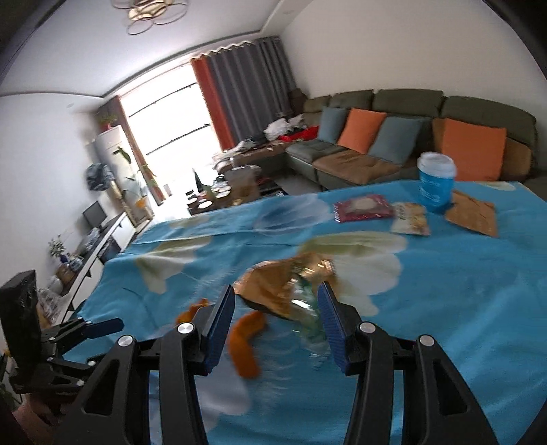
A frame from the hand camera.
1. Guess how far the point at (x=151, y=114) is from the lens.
3014 mm.
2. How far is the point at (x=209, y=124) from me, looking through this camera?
3563 mm.
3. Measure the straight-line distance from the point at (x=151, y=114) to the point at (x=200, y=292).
4344 mm.
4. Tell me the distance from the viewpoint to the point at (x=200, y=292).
232 mm.
